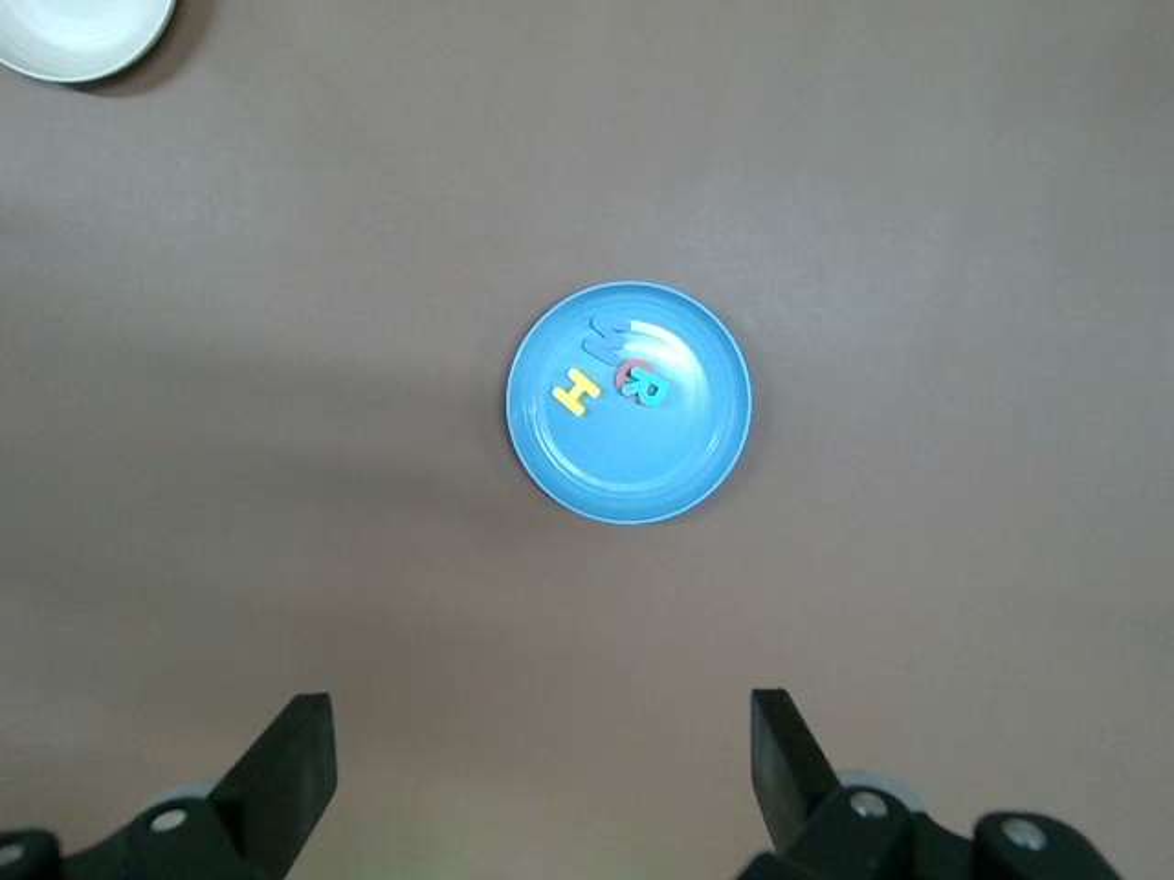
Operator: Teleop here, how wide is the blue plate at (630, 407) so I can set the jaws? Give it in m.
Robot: Approximately 0.197 meters
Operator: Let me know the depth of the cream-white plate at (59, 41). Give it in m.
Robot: Approximately 0.570 meters
